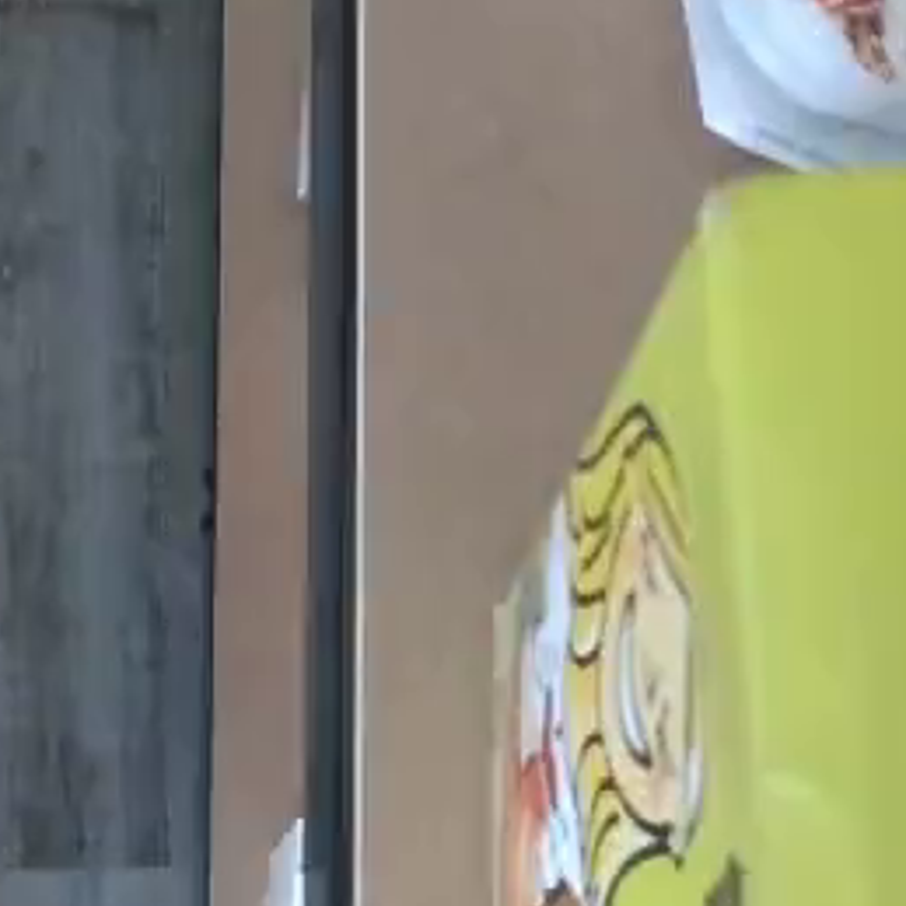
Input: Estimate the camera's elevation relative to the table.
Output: 10.6 in
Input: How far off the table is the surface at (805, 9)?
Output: 1.3 in
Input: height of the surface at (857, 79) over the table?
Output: 1.3 in
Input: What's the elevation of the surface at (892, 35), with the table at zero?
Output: 1.7 in
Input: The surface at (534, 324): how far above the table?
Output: 0.0 in
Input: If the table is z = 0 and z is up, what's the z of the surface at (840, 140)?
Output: 0.8 in
